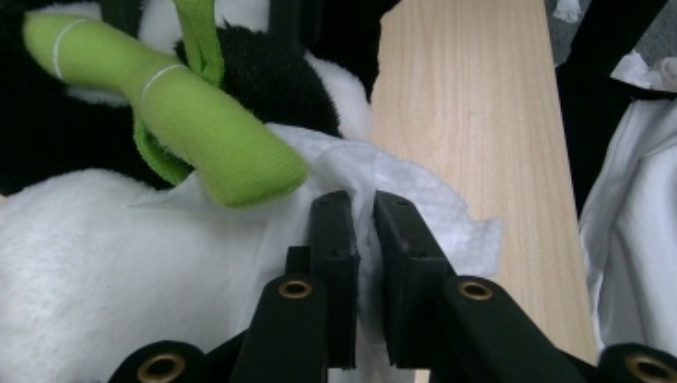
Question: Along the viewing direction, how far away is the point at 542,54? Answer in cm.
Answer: 22.8

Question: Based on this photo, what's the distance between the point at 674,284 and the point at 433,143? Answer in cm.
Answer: 16.8

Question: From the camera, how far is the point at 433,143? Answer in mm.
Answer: 209

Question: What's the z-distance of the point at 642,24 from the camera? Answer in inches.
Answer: 16.4

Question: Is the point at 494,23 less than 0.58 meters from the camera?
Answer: Yes

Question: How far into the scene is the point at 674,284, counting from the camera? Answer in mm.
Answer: 238

